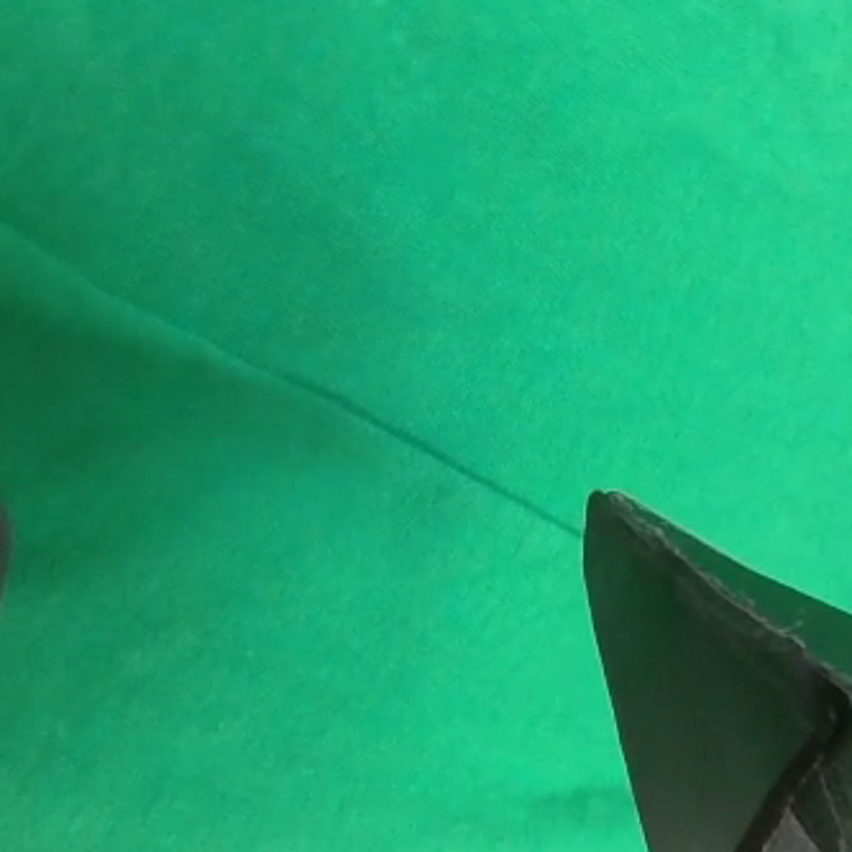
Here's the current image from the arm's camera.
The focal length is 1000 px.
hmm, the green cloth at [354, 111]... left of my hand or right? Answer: right
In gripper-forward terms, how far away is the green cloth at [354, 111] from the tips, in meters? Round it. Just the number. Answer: 0.06
